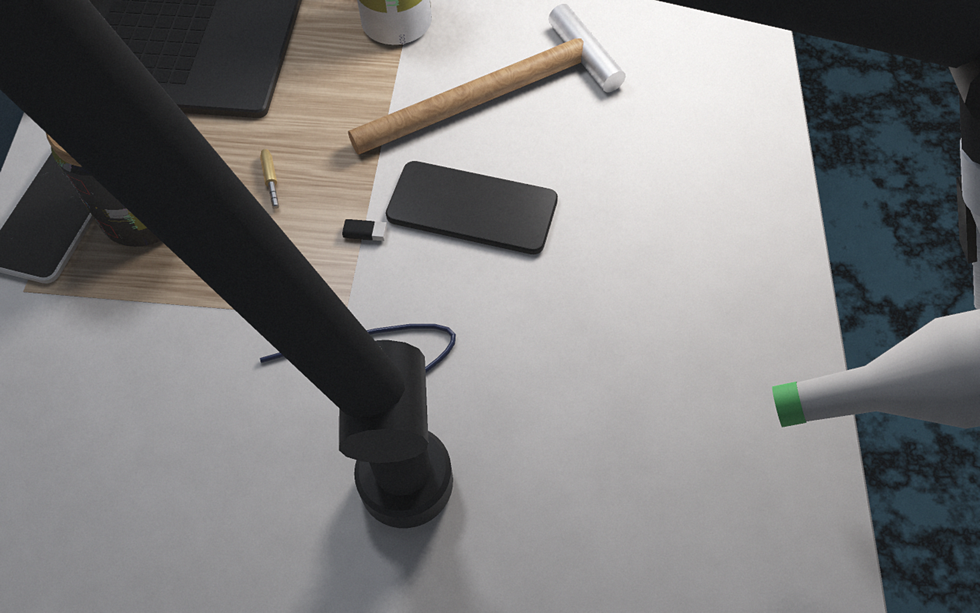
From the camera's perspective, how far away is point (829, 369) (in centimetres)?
77.6

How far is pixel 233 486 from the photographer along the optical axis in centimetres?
73.5

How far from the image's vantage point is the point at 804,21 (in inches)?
13.67

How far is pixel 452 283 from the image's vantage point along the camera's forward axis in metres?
0.826

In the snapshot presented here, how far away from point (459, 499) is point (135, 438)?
27.2 cm

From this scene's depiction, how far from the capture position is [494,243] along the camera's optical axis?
839mm

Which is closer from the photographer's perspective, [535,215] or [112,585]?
[112,585]

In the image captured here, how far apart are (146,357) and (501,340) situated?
307mm

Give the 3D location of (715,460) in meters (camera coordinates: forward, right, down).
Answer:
(0.737, 0.180, 0.123)

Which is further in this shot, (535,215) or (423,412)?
(535,215)

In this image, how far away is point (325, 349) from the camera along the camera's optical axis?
1.609ft

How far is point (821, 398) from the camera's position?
2.097 ft

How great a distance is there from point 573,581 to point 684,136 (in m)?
0.449

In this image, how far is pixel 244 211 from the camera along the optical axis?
0.404m

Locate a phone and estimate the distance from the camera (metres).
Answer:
(44, 227), 0.856 metres

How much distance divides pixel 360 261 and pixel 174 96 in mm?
278

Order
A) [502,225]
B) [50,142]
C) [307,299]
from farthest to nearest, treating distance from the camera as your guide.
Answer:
[502,225]
[50,142]
[307,299]

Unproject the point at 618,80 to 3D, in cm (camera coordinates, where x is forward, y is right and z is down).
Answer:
(92.7, 12.9, -22.7)
